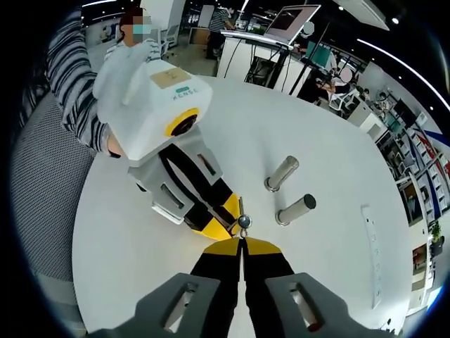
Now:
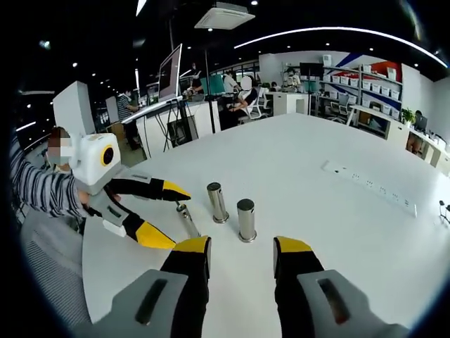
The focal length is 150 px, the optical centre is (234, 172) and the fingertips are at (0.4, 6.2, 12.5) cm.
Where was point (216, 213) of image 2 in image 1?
[273, 180]
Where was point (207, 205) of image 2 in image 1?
[267, 161]
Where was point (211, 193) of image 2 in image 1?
[287, 166]
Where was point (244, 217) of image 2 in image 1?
[298, 209]
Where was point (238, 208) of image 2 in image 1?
[302, 200]
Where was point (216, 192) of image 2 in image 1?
[291, 168]
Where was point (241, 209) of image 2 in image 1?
[304, 203]
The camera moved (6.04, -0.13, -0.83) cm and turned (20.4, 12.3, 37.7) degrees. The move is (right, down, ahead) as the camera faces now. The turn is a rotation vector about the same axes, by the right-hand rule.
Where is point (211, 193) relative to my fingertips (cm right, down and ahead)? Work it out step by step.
Match in image 1: (287, 166)
Lens distortion: small
With the camera's turn undone = (287, 166) rotated by (-20.4, -12.3, -37.7) degrees = (258, 195)
Disparity in x = 258 - 211 = 47 px
Pixels from centre = 258 - 234 = 24 px
Depth = (focal length · move right - pixels from centre · move ahead) / disparity = (150 · 6.04 - 24 · (-0.83)) / 47 = (906 - (-19.92)) / 47 = 925.92 / 47 = 19.7 cm
Right of the camera = (x - centre x) · depth / focal length = (211 - 234) · 19.7 / 150 = -3.0 cm
Down from the camera = (y - centre y) · depth / focal length = (193 - 172) · 19.7 / 150 = 2.8 cm
Offset = (right, down, depth) - fingertips = (-3.0, 2.8, 19.7) - (0.4, 6.2, 12.5) = (-3.4, -3.4, 7.2) cm
Between the fingers? no
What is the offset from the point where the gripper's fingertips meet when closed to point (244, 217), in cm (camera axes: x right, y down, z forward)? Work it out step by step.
Match in image 1: (298, 209)
Lens distortion: too large to triangulate
Estimated depth ≈ 16.5 cm
Right of the camera ≈ 1.2 cm
Down from the camera ≈ 5.2 cm
Offset = (right, down, depth) - fingertips = (1.2, 5.2, 16.5) - (0.4, 6.2, 12.5) = (0.8, -1.0, 4.0) cm
Between the fingers? no
